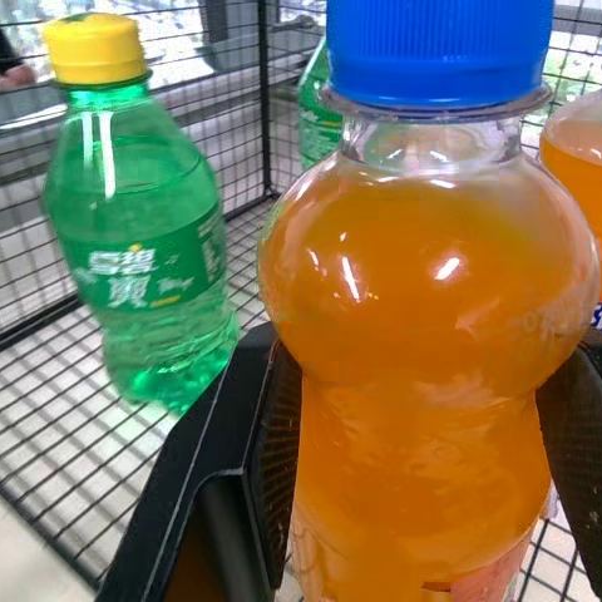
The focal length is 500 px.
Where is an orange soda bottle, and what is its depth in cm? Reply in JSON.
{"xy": [429, 364], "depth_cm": 6.8}
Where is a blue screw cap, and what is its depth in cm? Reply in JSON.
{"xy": [437, 48], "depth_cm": 5.8}
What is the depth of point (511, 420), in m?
0.083
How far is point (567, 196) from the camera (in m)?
0.077
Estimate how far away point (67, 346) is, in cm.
27.6
